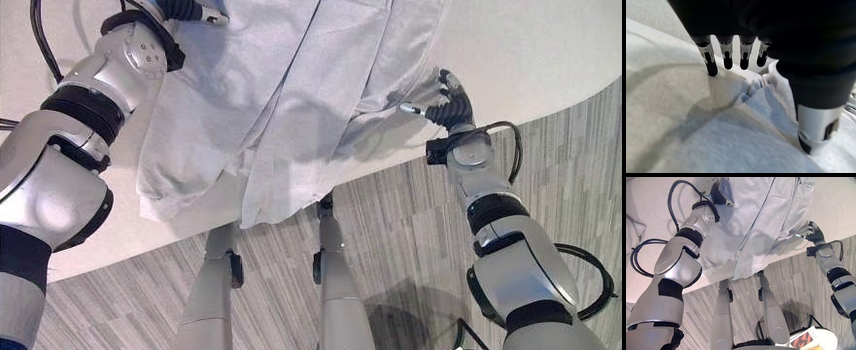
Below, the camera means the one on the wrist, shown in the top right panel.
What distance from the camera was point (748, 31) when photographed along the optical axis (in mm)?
74

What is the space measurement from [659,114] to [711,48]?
0.247ft

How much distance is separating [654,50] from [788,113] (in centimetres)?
16.2

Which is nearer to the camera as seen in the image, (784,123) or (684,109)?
(684,109)

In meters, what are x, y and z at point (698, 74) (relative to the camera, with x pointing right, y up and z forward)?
(-0.050, 0.020, 0.124)

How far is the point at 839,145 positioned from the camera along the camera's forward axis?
0.11 meters

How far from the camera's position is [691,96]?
0.307 ft

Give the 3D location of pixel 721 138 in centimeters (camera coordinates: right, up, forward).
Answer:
(-1.4, -3.0, 7.5)

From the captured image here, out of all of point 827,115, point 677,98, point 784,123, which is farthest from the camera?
point 784,123

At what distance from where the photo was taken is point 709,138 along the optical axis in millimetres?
72

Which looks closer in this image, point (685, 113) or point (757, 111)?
point (685, 113)

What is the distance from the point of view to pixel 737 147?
2.84 inches

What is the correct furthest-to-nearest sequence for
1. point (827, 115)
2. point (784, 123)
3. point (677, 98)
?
1. point (784, 123)
2. point (677, 98)
3. point (827, 115)

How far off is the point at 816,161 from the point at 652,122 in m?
0.12

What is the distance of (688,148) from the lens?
6.2cm

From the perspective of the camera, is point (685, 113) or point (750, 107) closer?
point (685, 113)

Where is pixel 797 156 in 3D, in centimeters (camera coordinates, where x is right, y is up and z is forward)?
(4.1, -4.8, 8.4)

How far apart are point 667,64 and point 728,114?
81 millimetres

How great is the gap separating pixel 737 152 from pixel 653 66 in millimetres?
105

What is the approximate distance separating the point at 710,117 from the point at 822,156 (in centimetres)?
9.8

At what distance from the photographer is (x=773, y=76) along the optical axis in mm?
173

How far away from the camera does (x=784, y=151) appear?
0.276 ft

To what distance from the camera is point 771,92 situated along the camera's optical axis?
5.93 inches
